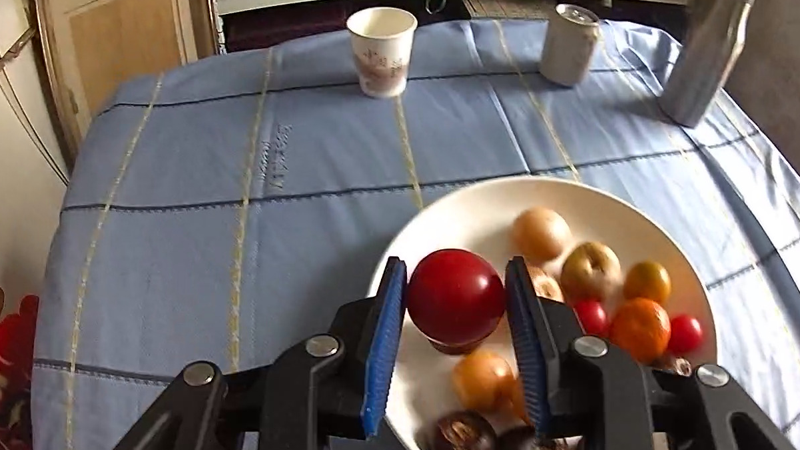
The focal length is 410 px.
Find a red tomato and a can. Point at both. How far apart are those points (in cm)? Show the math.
Red tomato: at (455, 295), depth ≈ 11.1 cm
Can: at (568, 43), depth ≈ 45.2 cm
Gap in the image plane ≈ 22.6 cm
Depth gap = 45.2 − 11.1 = 34.1 cm
Straight-line distance = √(gap in the image plane² + depth gap²) = √(22.6² + 34.1²) = 40.9 cm
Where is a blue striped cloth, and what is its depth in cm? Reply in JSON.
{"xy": [247, 196], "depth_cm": 33.8}
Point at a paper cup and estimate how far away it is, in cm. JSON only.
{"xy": [380, 51], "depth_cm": 39.7}
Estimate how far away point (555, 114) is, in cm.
45.6
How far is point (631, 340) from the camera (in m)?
0.24
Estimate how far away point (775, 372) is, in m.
0.25
